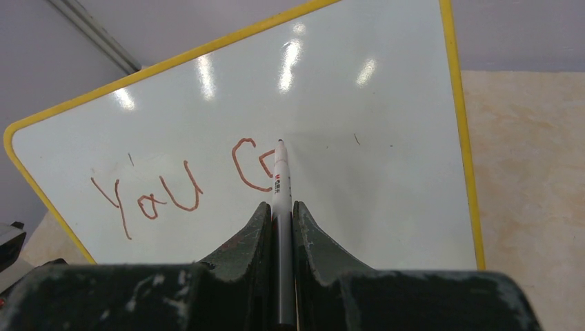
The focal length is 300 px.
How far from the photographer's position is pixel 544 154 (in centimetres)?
33.1

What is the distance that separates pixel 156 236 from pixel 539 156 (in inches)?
16.21

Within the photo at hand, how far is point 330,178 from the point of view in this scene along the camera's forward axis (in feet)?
0.743

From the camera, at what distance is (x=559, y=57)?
1.210ft

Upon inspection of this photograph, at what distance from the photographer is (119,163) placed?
240 mm

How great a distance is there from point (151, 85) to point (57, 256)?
1.526 ft

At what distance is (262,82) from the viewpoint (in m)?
0.203

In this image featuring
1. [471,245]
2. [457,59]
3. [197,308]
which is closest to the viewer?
[197,308]

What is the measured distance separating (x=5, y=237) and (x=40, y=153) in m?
0.122

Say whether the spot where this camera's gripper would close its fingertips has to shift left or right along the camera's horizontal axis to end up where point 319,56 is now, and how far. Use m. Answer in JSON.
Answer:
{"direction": "right", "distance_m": 0.021}

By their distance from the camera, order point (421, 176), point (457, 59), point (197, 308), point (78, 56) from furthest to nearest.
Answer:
point (78, 56) > point (421, 176) > point (457, 59) > point (197, 308)

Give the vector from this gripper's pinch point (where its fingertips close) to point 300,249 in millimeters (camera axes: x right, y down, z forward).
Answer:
(6, 4, -61)

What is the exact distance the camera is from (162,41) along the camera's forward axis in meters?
0.605

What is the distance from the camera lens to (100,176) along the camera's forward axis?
247mm

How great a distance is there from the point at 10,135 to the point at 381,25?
29.5 centimetres

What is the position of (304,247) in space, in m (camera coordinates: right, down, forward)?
(0.003, 0.023, 0.088)

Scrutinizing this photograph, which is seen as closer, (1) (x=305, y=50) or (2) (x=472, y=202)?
(1) (x=305, y=50)

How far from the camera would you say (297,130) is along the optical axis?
0.702ft

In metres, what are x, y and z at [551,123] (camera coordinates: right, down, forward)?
(0.302, -0.052, 0.344)

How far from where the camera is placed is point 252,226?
10.8 cm

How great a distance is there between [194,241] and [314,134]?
146 mm

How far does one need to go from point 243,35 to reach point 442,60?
0.126 meters

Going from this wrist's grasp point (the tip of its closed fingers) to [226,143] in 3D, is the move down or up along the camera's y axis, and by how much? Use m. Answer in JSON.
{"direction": "up", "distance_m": 0.038}

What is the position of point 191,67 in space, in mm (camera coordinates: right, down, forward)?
(-69, -69, 203)

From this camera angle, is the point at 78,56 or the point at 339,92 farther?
the point at 78,56

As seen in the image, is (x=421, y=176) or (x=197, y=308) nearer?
(x=197, y=308)

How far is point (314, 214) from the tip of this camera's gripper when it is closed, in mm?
96
